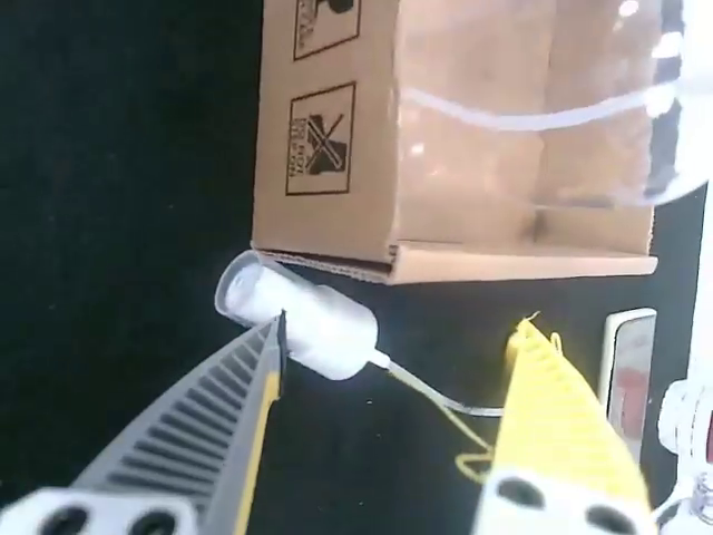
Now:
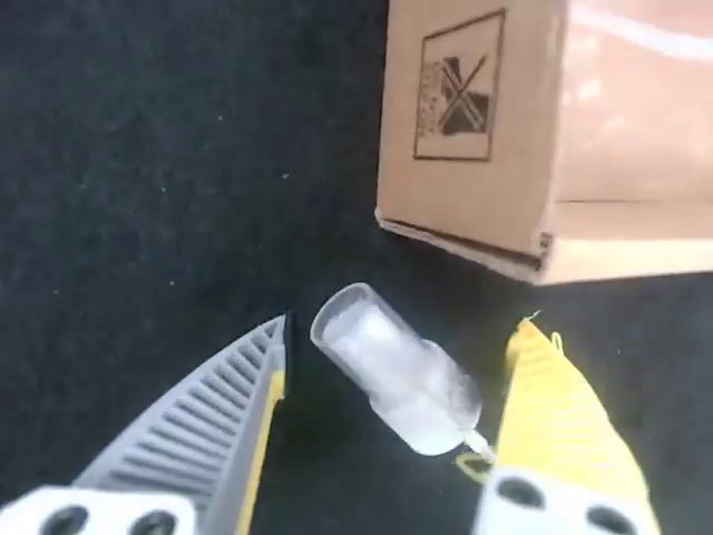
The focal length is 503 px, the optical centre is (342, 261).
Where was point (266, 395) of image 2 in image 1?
on the gripper
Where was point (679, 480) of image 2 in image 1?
hidden
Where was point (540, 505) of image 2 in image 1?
on the gripper
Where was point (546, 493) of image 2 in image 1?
on the gripper
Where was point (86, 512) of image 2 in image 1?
on the gripper
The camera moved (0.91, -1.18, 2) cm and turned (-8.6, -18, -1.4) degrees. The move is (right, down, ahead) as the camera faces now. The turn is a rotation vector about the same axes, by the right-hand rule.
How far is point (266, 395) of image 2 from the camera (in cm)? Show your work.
In image 1: it moves with the camera, so can't triangulate
Depth ~ 10.7 cm
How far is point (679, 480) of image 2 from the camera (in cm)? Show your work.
In image 1: hidden, so can't triangulate
Depth ~ 20.7 cm
